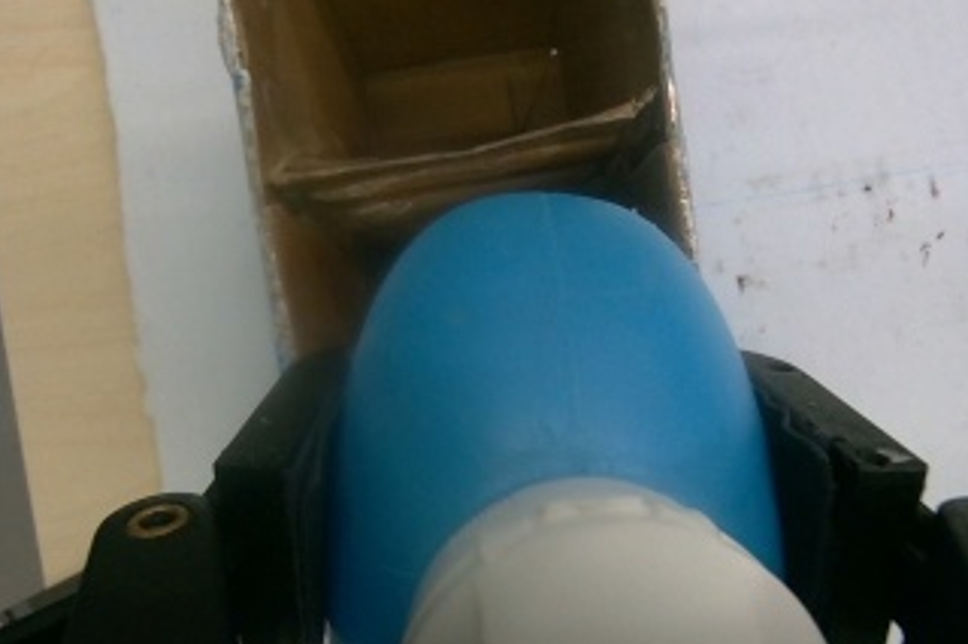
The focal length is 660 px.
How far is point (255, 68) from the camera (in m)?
0.170
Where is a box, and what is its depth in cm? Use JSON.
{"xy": [434, 95], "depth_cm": 32.5}
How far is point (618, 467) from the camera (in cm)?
7.2
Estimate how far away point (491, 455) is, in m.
0.073
